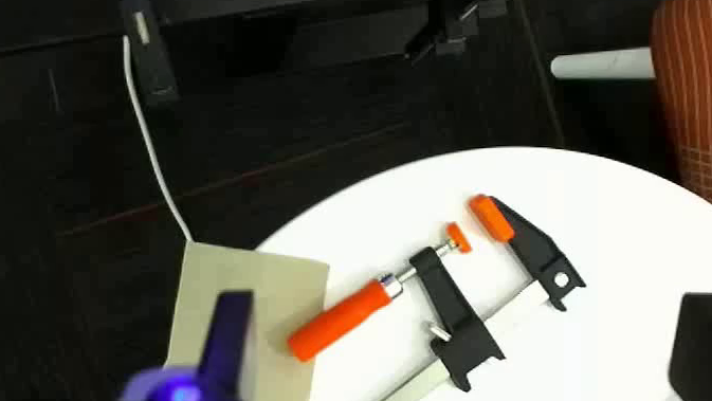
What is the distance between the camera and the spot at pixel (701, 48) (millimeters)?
around 944 millimeters

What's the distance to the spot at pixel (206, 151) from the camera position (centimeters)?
around 131.8 centimeters

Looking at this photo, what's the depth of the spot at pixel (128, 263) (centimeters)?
around 126.5 centimeters

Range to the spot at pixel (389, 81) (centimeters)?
around 138.4 centimeters

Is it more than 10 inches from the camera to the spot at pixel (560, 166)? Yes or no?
yes

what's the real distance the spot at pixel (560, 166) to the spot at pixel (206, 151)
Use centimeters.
around 82.9 centimeters

